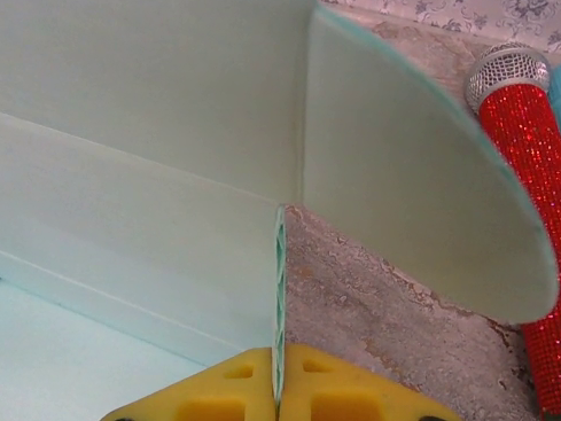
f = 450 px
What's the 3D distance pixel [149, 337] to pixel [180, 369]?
I'd say 2.0 cm.
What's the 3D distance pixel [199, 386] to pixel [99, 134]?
I'd say 5.2 cm.
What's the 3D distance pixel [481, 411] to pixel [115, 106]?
I'd say 19.8 cm.
